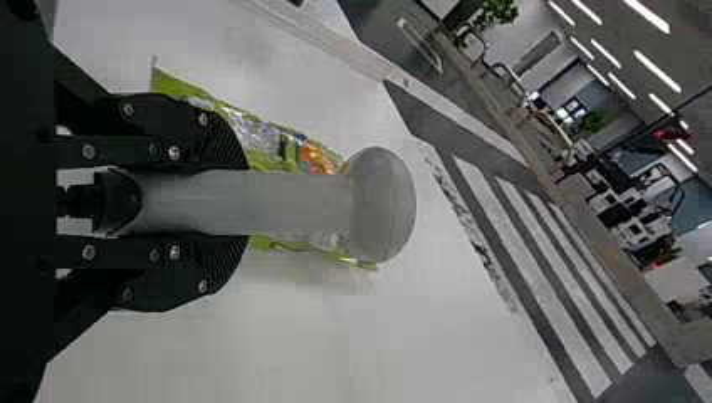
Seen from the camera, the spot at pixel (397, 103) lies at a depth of 3.424 meters.
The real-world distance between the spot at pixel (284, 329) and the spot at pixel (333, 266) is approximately 0.097 meters.
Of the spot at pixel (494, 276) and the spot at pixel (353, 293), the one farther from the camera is the spot at pixel (494, 276).
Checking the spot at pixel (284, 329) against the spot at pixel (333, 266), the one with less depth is the spot at pixel (284, 329).
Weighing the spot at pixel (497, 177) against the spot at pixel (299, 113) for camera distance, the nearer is the spot at pixel (299, 113).
